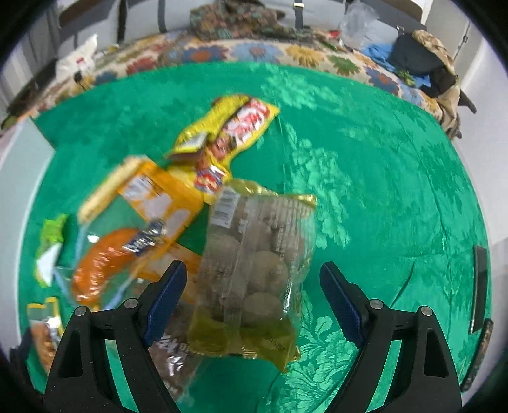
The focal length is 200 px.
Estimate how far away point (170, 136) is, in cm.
18.8
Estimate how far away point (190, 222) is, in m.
0.144
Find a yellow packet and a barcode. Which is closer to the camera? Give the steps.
Yellow packet: pixel (203, 151), depth: about 16.1 cm
Barcode: pixel (226, 204), depth: about 10.3 cm
Depths: 10.3 < 16.1
Closer: barcode
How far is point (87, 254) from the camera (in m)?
0.117
